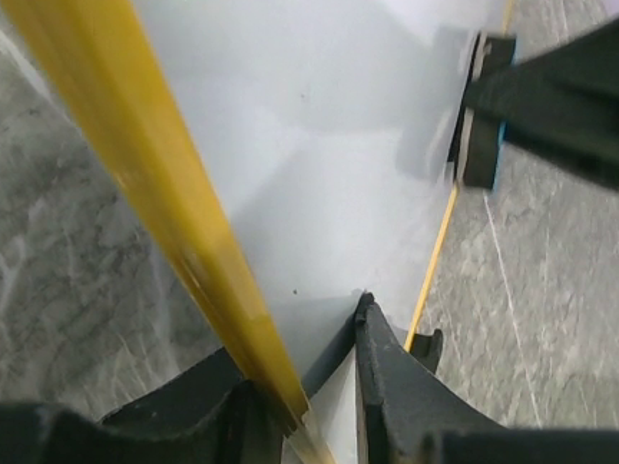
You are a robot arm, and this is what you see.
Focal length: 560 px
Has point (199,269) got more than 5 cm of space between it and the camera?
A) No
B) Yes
B) Yes
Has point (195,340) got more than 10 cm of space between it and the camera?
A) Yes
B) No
A) Yes
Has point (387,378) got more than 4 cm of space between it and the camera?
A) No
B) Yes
B) Yes
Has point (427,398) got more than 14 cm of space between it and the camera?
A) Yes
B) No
B) No
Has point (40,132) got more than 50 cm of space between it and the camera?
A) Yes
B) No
B) No
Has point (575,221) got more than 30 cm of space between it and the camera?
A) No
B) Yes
B) Yes
